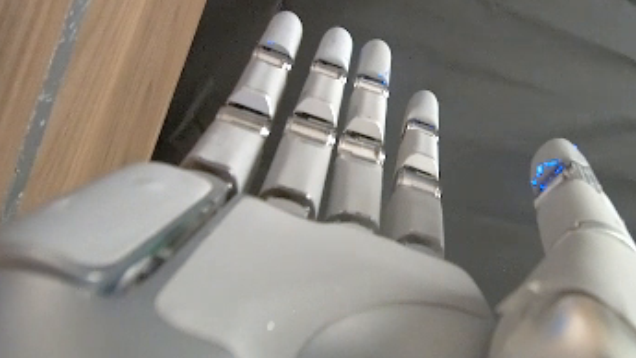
I need to know: is pixel [528, 248] nearer the camera than pixel [39, 87] is? (Y/N)

N.

I want the one farther from the camera, pixel [611, 87] or pixel [159, 61].

Pixel [611, 87].

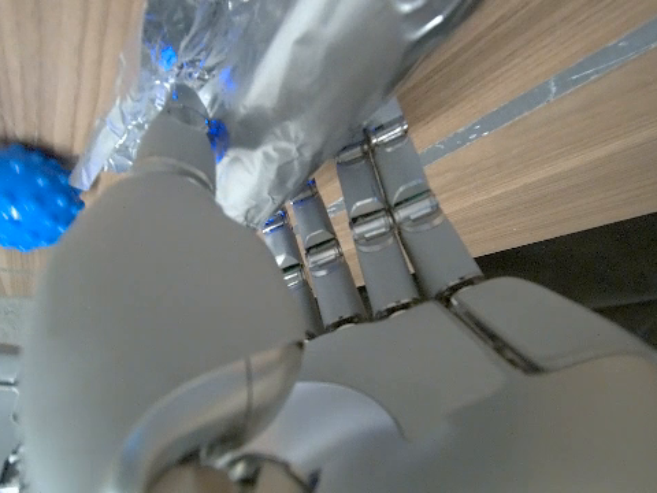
I need to know: is pixel [611, 182] nearer the camera than pixel [55, 129] is? (Y/N)

N.

I want the one farther from the camera, pixel [411, 95] or pixel [575, 169].

Pixel [575, 169].

